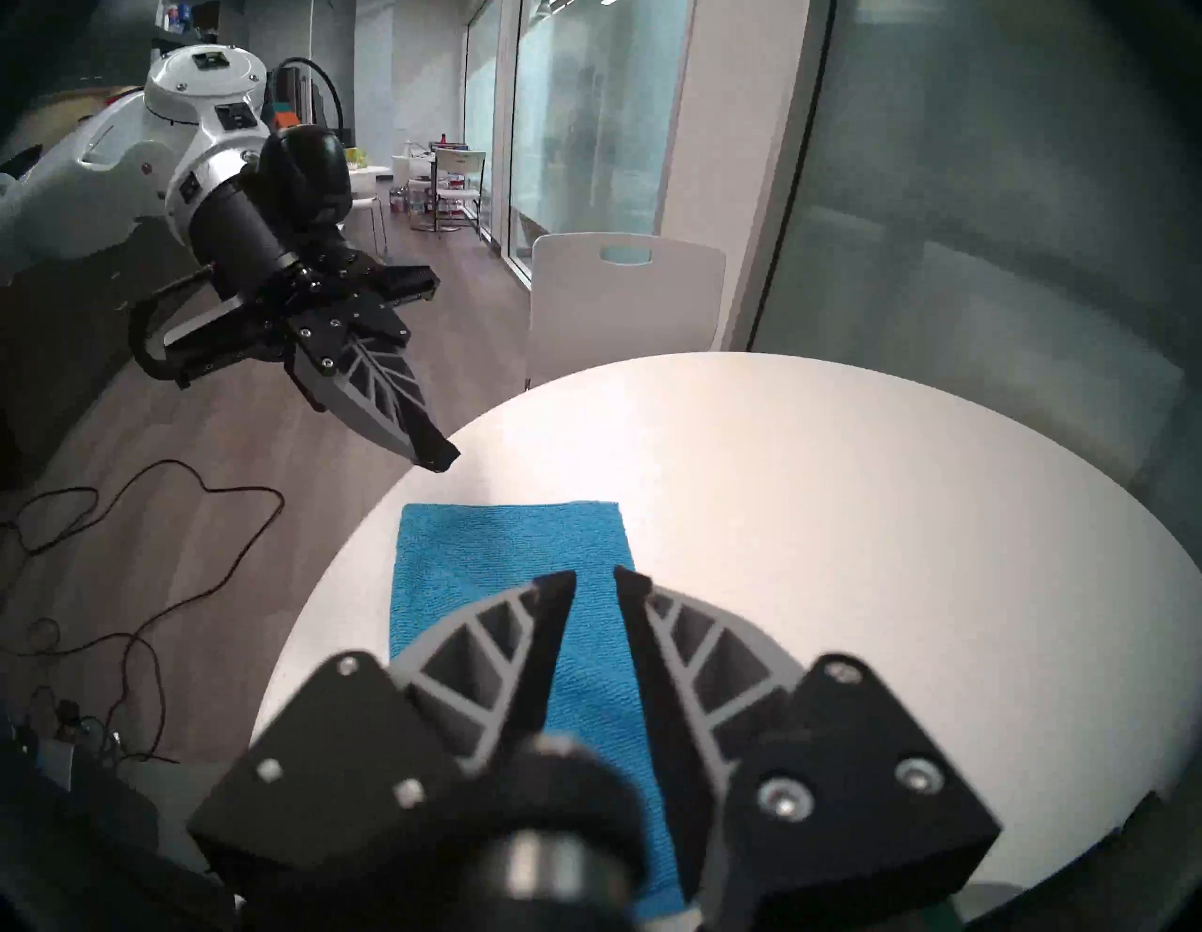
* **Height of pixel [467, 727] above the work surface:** 15 centimeters
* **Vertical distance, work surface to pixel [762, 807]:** 16 centimeters
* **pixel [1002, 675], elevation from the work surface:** 0 centimeters
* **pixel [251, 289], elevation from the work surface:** 15 centimeters
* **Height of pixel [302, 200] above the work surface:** 19 centimeters
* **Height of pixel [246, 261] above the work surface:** 16 centimeters
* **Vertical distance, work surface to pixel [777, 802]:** 16 centimeters
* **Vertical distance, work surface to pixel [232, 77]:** 26 centimeters
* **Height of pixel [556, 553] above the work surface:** 0 centimeters
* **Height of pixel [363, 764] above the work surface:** 15 centimeters
